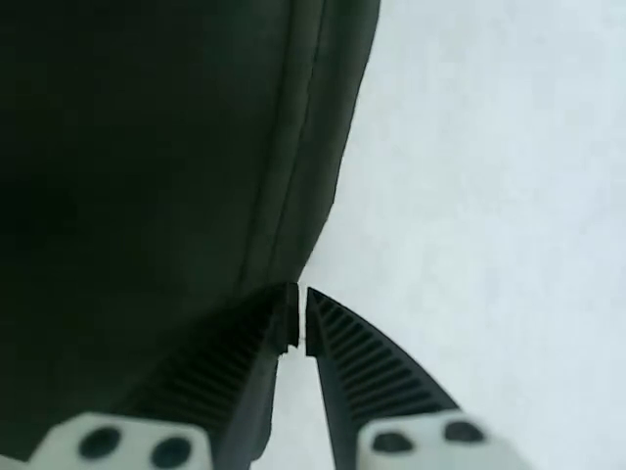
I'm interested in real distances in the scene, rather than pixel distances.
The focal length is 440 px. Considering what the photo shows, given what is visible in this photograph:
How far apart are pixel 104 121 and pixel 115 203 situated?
0.074 ft

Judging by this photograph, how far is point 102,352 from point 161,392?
6.5 cm

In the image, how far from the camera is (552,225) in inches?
5.17

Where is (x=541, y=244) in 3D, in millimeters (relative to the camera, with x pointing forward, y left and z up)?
(133, -66, -3)

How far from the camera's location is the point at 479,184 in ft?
0.419

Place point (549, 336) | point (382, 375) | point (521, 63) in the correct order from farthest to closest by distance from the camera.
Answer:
point (549, 336) > point (521, 63) > point (382, 375)

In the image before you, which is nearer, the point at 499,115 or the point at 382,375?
the point at 382,375

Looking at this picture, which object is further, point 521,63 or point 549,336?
point 549,336

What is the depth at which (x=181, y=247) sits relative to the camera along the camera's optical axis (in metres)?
0.132

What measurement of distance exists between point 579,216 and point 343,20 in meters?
0.088

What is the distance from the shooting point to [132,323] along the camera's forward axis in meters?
0.138

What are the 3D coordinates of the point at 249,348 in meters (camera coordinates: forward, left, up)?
(0.103, 0.017, -0.026)

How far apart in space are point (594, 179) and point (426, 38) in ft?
0.205

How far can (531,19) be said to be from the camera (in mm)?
114

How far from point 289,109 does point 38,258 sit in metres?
0.087

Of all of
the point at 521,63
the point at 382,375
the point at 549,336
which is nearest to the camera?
the point at 382,375

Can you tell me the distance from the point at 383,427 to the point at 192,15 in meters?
0.106

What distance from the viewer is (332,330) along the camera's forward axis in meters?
0.110

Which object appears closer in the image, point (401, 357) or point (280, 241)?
point (401, 357)

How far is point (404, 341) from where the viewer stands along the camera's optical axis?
5.68 inches

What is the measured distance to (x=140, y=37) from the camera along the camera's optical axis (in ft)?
0.375

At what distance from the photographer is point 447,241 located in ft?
0.438

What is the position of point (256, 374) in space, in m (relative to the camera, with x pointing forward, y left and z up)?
(0.100, 0.015, -0.032)
